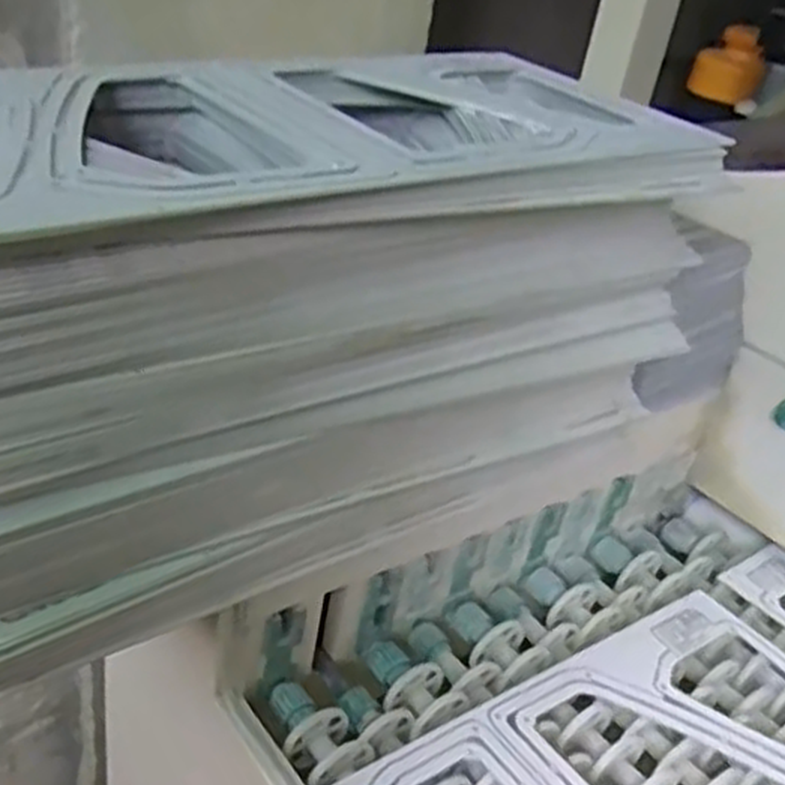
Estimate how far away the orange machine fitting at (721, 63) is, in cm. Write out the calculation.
Edges: (734, 23), (734, 108)
Physical size ≈ 9.8 cm
Size in pixels = 108 − 23 = 85 px
Focal length ≈ 920 px
Distance = focal length × physical size / size in pixels = 920 × 9.8 / 85 = 106.1 cm
